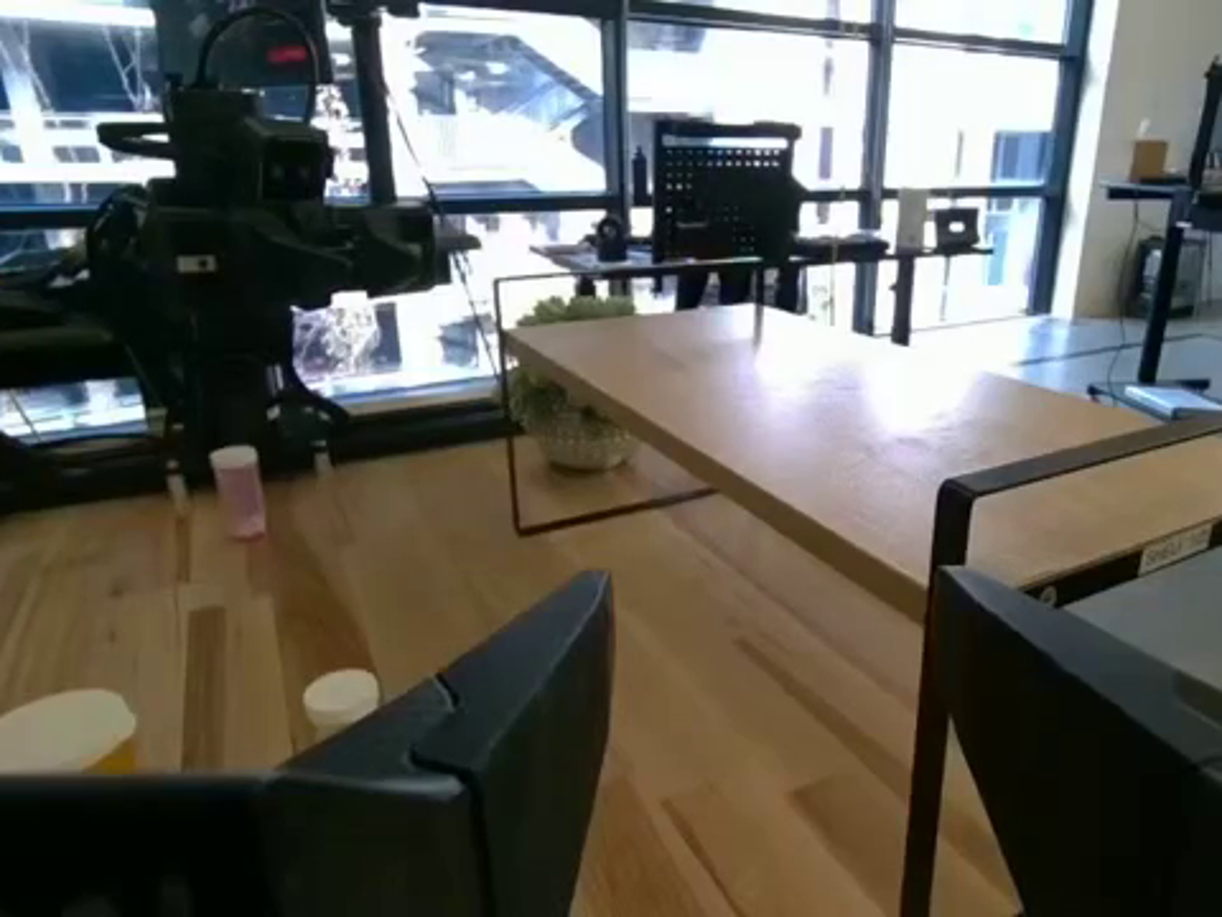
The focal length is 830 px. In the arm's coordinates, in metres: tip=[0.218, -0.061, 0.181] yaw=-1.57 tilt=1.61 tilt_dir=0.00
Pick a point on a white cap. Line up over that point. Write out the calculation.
White cap: at (62, 734)
Going straight down, the gripper lands: below the image
Error right in the image ~ -0.235 m
Error up in the image ~ 0.139 m
Image right, in the arm's axes = (cos(yaw), sin(yaw)) = (cos(-1.57), sin(-1.57)) = (0.001, -1.000)
Image up, in the arm's axes = (-sin(yaw), cos(yaw)) = (1.000, 0.001)
Move = error right * image right + error up * image up = -0.235 * (0.001, -1.000) + 0.139 * (1.000, 0.001) = (0.139, 0.235) m
New position = tip + move = (0.218, -0.061) + (0.139, 0.235) = (0.357, 0.174) m
Length of the move = sqrt(0.139**2 + 0.235**2) = 0.273 m
Lined up already (within 0.02 m)? 0.273 >= 0.02, so no
